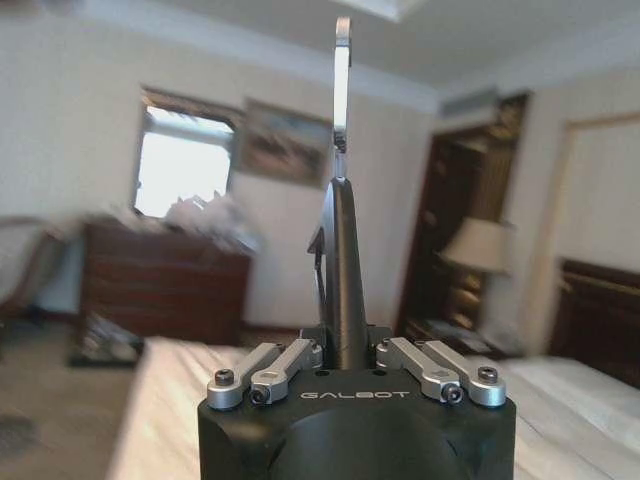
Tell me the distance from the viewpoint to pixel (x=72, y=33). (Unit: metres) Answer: 2.804 metres
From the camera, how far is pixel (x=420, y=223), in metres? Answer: 3.797 metres
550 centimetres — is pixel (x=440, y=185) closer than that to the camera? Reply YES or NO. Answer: YES
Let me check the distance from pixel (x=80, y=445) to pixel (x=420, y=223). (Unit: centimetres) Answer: 309.0 centimetres
